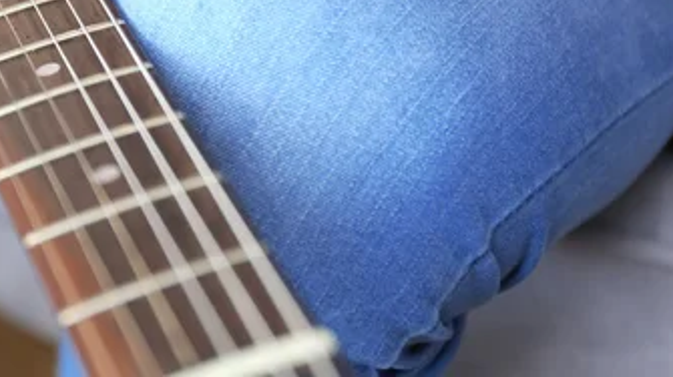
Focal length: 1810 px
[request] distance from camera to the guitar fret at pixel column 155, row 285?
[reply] 42.7 cm
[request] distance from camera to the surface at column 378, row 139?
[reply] 51.7 cm
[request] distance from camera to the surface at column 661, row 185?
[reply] 62.2 cm
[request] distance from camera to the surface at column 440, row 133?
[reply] 51.8 cm
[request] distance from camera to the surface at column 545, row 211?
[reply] 53.7 cm
